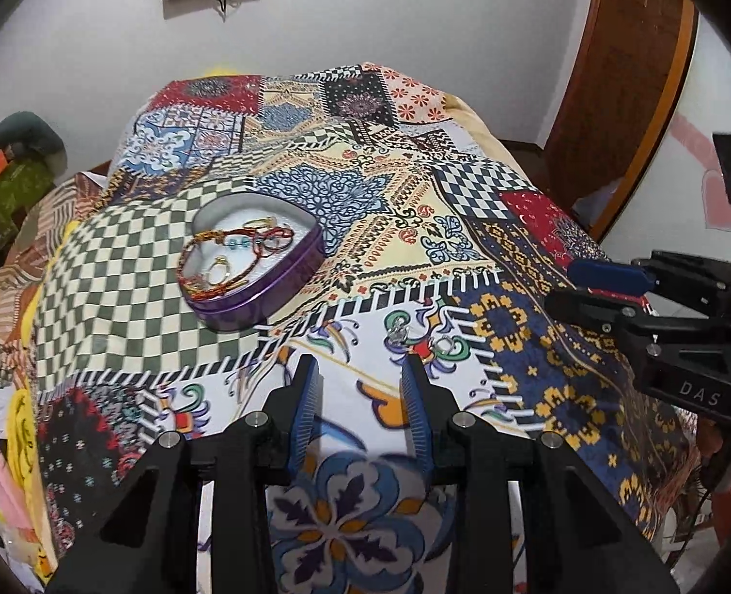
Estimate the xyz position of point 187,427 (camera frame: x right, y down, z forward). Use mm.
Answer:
(-97, 72, 130)

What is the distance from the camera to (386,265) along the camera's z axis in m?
0.183

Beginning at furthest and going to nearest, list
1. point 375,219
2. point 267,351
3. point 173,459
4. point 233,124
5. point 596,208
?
1. point 596,208
2. point 233,124
3. point 375,219
4. point 267,351
5. point 173,459

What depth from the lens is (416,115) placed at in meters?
0.546

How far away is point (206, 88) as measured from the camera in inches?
18.24

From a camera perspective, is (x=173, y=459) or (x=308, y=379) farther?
(x=308, y=379)

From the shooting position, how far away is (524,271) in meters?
0.216

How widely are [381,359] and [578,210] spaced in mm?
1711

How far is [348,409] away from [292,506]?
0.051m

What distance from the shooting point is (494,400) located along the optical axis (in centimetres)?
13.3

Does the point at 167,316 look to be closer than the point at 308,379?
No

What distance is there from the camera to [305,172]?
275mm

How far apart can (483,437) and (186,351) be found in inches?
6.98

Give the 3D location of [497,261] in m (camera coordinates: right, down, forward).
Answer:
(0.100, -0.026, 0.210)

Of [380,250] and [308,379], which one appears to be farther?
[380,250]

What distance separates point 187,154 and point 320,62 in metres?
1.076

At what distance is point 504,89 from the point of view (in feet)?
4.447

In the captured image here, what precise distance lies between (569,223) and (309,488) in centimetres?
38.7

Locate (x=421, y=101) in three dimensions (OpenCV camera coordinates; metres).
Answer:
(0.126, -0.429, 0.548)

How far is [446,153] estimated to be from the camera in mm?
387

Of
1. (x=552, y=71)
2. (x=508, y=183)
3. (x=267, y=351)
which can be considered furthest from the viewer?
(x=552, y=71)

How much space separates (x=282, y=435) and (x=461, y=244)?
7.42 inches

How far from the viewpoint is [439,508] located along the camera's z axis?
0.091m
